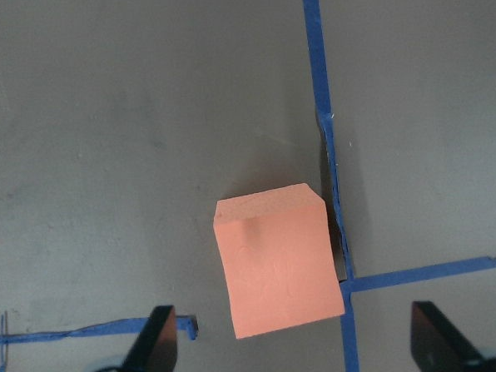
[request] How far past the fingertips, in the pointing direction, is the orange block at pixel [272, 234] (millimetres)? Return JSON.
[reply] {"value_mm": 36}
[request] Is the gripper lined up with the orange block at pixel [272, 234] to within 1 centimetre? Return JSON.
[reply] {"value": false}
